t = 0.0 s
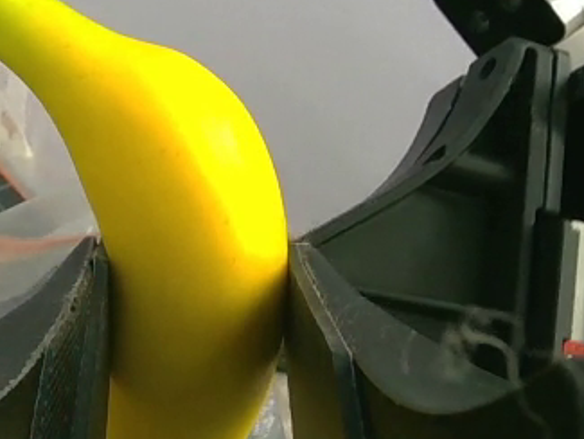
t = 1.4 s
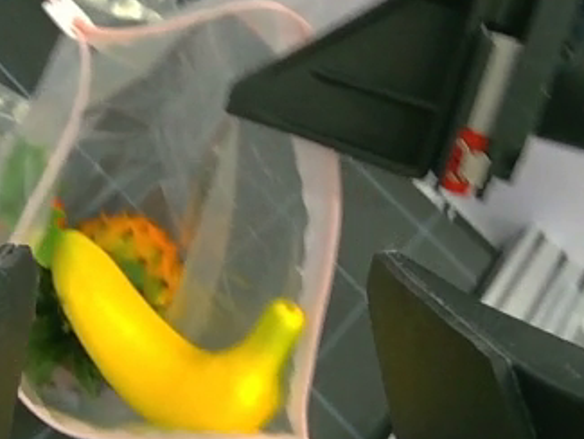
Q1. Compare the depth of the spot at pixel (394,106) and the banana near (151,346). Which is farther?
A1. banana near (151,346)

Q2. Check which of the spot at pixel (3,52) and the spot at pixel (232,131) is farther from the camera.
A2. spot at pixel (3,52)

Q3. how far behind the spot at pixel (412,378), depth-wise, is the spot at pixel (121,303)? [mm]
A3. 211

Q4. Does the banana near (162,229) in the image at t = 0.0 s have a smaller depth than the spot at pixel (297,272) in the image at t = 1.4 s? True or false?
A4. true

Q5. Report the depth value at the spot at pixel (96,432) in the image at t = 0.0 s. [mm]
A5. 116

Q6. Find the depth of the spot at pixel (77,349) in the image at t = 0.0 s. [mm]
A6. 101

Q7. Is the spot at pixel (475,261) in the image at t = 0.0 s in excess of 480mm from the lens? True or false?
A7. false

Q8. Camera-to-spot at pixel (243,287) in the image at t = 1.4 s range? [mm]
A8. 304

